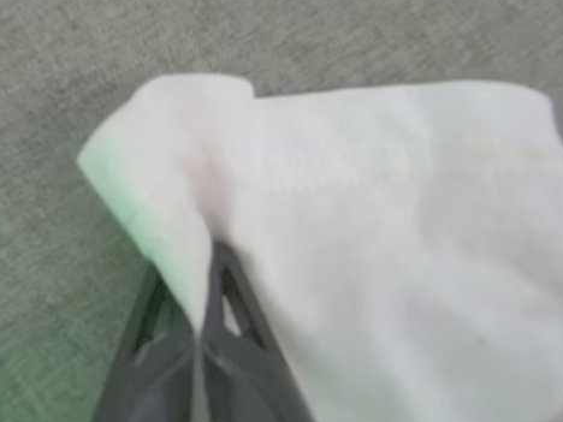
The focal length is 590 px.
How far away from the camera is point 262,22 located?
150 millimetres

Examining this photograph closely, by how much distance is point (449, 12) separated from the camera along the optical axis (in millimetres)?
168

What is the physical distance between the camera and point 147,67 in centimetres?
13.8

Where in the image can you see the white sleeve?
[420, 235]

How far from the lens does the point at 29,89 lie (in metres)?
0.129

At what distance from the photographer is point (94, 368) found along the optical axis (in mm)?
120

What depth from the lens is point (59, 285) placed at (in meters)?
0.121

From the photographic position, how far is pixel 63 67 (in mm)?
132

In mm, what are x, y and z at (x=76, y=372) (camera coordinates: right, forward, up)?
(-41, 119, -32)

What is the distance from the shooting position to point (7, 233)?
0.120 m
